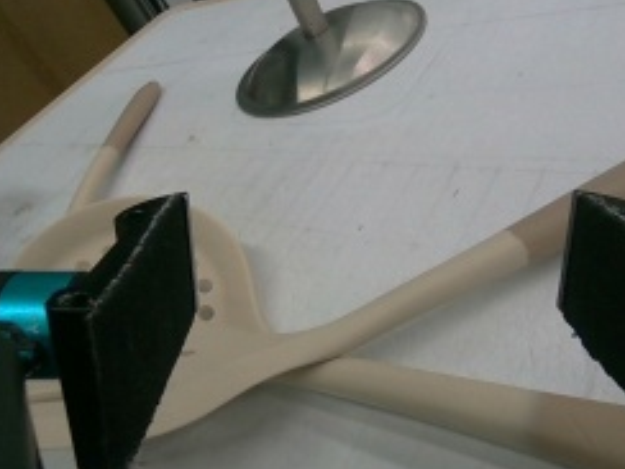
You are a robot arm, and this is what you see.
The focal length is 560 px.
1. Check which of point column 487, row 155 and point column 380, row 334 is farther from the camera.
point column 487, row 155
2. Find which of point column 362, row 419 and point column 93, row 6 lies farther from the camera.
point column 93, row 6
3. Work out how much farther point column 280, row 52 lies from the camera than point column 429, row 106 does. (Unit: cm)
about 11.4 cm
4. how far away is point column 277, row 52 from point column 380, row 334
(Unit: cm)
about 28.5 cm
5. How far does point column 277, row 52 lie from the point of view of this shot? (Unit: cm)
about 41.1 cm
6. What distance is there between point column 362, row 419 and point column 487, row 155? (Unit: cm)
about 13.1 cm
